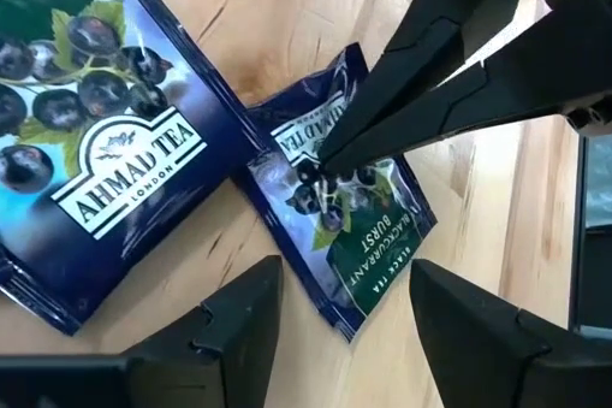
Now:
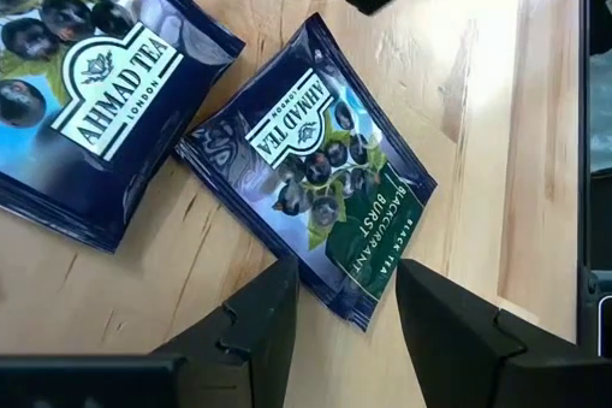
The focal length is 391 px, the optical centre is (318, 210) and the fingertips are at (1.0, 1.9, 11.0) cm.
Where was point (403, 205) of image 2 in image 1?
[404, 232]
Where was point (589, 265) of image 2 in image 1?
[579, 321]
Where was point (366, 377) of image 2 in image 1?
[349, 388]
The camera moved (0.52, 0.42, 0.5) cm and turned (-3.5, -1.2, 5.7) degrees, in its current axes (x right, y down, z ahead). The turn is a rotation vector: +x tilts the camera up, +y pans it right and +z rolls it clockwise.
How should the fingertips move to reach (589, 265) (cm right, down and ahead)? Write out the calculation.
In image 1: (579, 321)
Lens distortion: small
Corrected for the turn = (579, 321) rotated by (3.5, 1.2, -5.7) degrees = (596, 270)
Parallax in x = 596 - 589 = 7 px, too small to triangulate
Depth ≈ 25.2 cm
Right of the camera ≈ 17.8 cm
Down from the camera ≈ 3.6 cm
Offset = (right, down, depth) - fingertips = (17.8, 3.6, 25.2) - (1.0, 1.9, 11.0) = (16.8, 1.7, 14.2) cm
Would closing now pinch that exact spot? no
